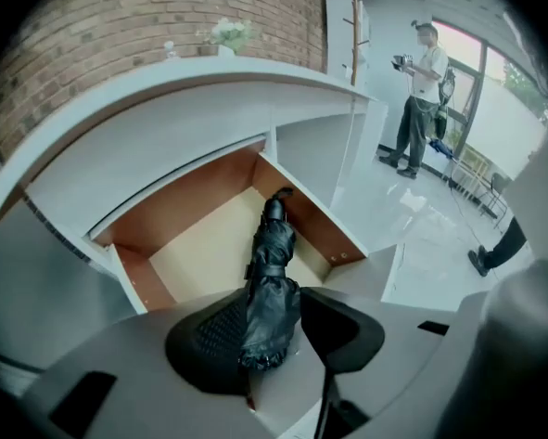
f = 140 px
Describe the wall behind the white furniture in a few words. a brown brick wall
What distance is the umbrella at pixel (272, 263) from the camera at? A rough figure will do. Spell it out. Twenty centimetres
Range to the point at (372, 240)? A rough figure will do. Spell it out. Eighty-one centimetres
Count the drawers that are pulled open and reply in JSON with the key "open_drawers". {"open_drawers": 1}
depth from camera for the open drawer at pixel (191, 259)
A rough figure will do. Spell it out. Twenty-two centimetres
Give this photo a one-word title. Umbrella
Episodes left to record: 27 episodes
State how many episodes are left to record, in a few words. 27 episodes left
